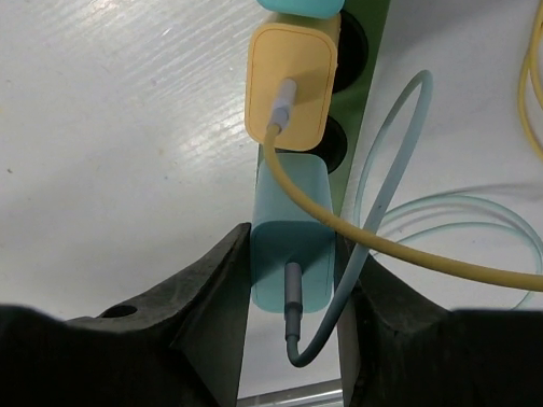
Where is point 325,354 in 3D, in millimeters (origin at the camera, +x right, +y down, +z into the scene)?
(6, 16, 47)

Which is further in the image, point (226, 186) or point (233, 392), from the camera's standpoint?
point (226, 186)

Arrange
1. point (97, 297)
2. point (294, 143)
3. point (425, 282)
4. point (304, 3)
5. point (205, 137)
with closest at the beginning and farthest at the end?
point (304, 3), point (294, 143), point (205, 137), point (425, 282), point (97, 297)

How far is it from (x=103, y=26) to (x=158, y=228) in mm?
130

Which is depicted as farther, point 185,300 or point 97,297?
point 97,297

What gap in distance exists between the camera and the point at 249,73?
0.13 metres

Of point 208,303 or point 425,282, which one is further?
point 425,282

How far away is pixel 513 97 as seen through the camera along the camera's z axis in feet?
0.63

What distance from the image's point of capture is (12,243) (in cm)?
32.0

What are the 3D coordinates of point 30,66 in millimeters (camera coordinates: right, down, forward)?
(-125, -72, 226)

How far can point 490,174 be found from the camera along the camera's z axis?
0.719 ft

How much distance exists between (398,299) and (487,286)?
226 millimetres

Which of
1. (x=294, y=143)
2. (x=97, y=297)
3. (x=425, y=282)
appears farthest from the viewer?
(x=97, y=297)

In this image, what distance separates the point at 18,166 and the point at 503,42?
0.28 meters

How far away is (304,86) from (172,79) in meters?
0.11

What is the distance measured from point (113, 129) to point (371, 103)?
5.61 inches

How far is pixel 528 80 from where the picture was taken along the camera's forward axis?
0.18 metres

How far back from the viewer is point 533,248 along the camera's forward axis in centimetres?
24.5

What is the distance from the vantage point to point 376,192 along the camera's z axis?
23.9 cm

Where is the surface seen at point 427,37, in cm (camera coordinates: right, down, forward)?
(7.0, -7.5, 18.1)

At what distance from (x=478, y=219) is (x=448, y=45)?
0.351 feet

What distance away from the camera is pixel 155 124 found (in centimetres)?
23.5

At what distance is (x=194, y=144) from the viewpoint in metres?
0.24
